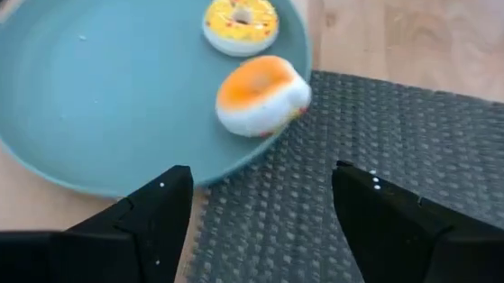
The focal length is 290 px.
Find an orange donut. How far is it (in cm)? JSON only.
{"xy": [261, 94], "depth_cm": 15.0}
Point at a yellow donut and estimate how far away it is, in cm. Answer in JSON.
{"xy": [241, 22], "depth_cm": 18.5}
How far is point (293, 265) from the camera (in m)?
0.134
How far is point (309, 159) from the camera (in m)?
0.160
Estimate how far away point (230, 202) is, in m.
0.147
